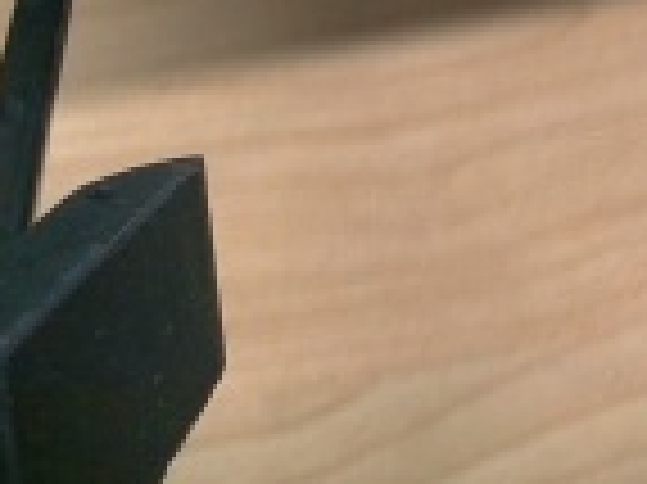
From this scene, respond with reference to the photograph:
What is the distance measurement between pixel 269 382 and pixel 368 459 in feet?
0.064

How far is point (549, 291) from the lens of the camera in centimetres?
14.1

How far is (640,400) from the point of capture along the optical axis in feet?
0.411

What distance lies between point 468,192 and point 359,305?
2.8 cm

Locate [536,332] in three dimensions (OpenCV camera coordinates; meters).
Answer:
(0.030, 0.013, 0.137)

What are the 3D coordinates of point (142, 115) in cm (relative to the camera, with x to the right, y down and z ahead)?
(-3.2, -2.4, 18.9)

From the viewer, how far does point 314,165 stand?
0.171 m

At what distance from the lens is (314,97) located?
18.4 cm

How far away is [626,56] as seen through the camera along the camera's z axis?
176 mm

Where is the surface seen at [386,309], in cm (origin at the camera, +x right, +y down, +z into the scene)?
(1.0, 1.0, 14.5)

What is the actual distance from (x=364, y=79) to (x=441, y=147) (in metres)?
0.026

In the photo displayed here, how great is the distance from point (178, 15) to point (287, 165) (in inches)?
2.29

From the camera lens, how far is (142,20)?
214 mm

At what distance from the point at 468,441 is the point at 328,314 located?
0.030 meters

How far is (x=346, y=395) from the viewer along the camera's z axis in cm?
13.6

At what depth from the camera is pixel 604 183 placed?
0.154 meters

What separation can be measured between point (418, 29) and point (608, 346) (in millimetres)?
87

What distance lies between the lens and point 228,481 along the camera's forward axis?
0.429ft
